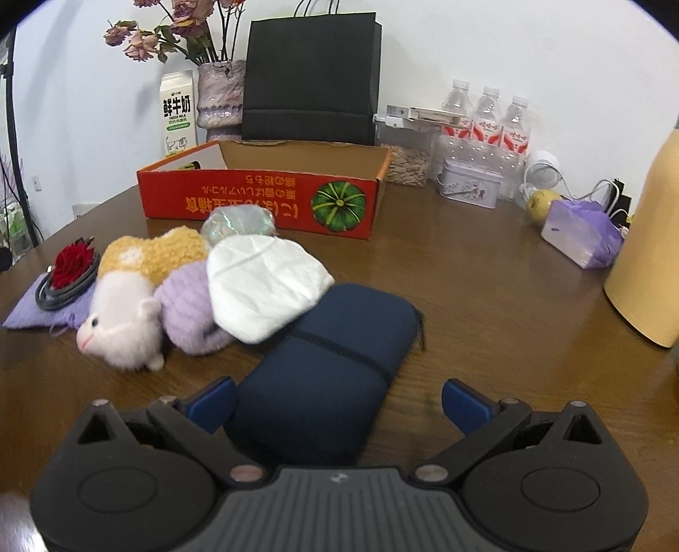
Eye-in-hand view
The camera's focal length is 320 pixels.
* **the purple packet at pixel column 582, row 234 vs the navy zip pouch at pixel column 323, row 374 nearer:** the navy zip pouch
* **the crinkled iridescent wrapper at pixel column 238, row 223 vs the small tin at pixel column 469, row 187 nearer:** the crinkled iridescent wrapper
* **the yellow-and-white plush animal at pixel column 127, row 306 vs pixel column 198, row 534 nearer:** pixel column 198, row 534
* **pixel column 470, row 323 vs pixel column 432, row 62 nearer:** pixel column 470, row 323
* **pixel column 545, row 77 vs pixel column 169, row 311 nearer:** pixel column 169, row 311
